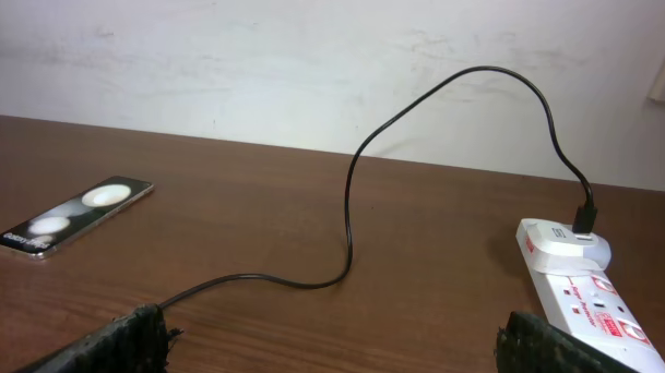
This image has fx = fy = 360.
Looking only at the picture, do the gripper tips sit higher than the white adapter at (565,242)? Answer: No.
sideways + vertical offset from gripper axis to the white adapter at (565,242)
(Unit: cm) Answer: 21.0 cm right, 10.4 cm down.
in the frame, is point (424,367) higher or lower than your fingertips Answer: Lower.
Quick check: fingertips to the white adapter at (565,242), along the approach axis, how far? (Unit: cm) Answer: 20.8 cm.
